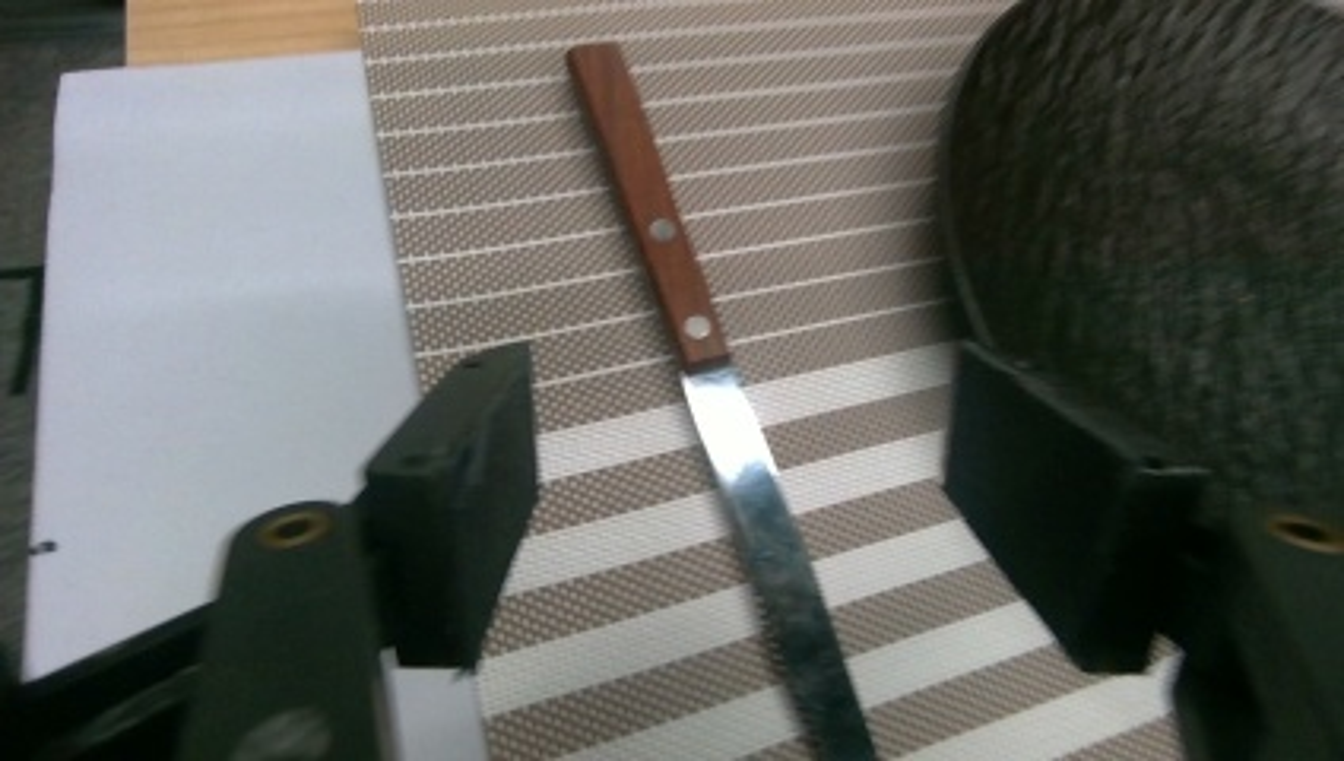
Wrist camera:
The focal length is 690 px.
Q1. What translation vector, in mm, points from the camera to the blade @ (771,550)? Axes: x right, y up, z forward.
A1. (23, -39, 159)

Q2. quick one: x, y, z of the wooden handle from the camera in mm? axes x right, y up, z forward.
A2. (-17, 76, 184)

